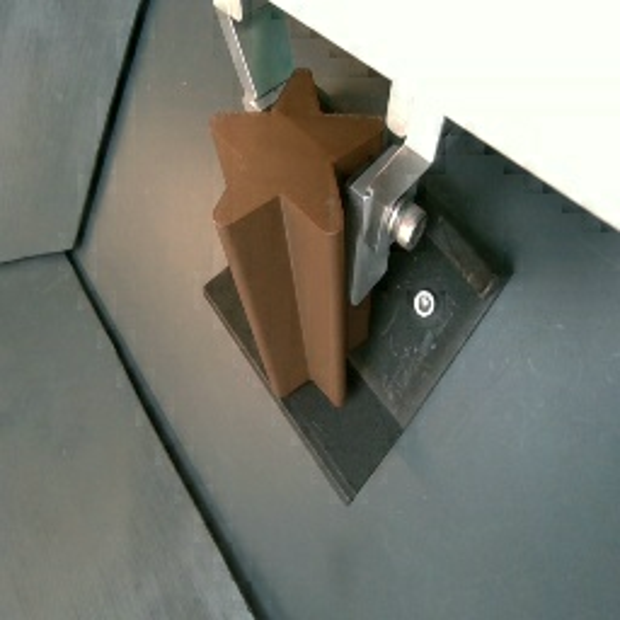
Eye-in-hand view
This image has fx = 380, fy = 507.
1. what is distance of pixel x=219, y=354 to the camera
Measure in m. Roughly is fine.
0.27 meters
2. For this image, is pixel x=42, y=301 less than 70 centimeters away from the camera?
Yes
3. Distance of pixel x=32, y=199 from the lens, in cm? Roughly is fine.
33 centimeters
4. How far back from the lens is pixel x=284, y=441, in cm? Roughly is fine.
24 centimeters
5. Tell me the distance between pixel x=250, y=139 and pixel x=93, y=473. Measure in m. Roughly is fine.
0.26 meters
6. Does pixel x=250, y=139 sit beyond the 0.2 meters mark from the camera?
No
